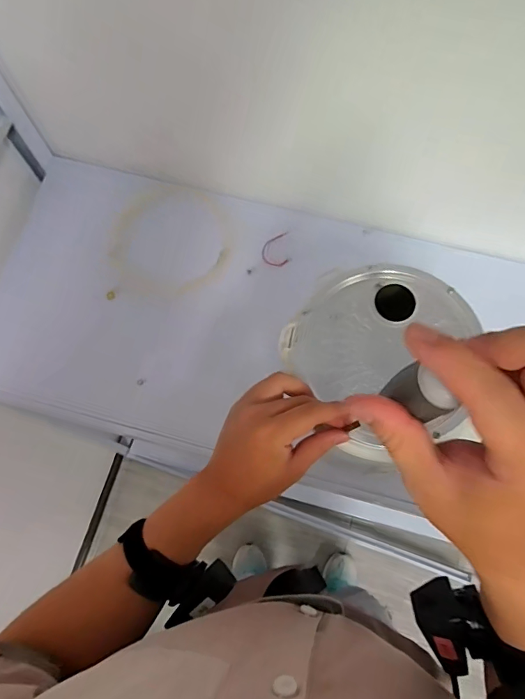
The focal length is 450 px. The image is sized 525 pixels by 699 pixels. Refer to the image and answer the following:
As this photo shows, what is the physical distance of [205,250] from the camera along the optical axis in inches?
27.38

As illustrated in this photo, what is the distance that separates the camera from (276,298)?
2.303 feet

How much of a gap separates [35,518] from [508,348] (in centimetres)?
90.0

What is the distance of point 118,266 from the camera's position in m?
0.685

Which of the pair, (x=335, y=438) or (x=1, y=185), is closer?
(x=335, y=438)

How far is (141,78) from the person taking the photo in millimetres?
695

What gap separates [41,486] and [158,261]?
492 millimetres

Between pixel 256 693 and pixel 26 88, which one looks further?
pixel 26 88

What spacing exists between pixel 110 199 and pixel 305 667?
753mm

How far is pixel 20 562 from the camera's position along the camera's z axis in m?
0.815

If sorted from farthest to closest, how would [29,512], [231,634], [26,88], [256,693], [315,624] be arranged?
1. [29,512]
2. [26,88]
3. [315,624]
4. [231,634]
5. [256,693]

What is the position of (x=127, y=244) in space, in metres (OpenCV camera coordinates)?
(-0.195, -0.149, 0.687)

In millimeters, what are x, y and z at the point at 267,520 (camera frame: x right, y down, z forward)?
(19, 572, 1431)

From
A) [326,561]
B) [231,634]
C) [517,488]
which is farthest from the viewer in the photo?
[326,561]

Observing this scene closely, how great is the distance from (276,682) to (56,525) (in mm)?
738

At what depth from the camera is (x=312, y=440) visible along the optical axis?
392 millimetres

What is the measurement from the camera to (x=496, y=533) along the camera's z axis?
0.200 m

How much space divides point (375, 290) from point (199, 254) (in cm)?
32.6

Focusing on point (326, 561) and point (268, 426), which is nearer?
point (268, 426)

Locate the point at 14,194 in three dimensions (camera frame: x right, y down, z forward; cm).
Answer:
(-38.8, -23.8, 75.5)

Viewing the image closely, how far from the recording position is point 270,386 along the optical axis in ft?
1.296

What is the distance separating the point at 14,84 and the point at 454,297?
0.644 m

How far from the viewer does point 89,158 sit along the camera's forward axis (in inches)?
30.01
